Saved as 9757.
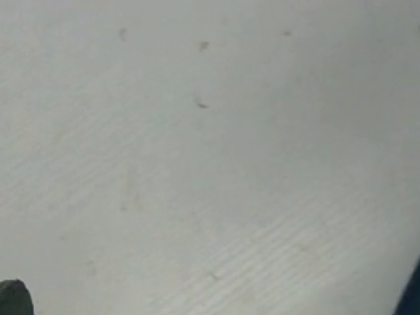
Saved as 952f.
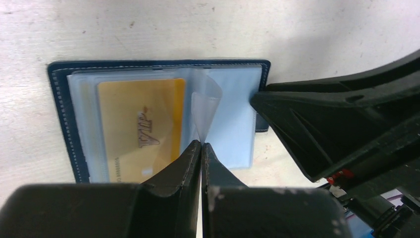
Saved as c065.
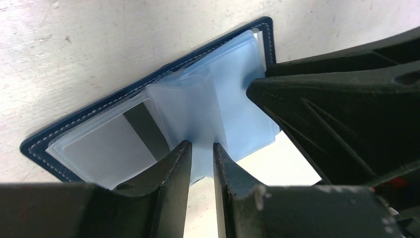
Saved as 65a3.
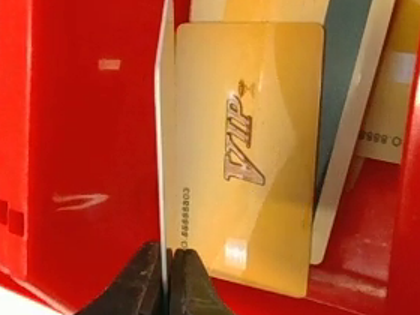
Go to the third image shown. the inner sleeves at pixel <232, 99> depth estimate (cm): 15.3
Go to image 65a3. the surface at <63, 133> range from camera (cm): 18.9
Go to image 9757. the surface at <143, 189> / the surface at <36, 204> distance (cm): 6.1
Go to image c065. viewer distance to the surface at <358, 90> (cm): 8.8
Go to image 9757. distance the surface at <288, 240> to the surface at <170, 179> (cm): 6.8
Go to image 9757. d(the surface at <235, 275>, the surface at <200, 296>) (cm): 2.1
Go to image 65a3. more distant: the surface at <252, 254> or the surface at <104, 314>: surface at <252, 254>
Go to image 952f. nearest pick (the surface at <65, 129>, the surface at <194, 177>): surface at <194, 177>
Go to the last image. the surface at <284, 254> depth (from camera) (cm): 20.7
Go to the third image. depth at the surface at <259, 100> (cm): 13.3
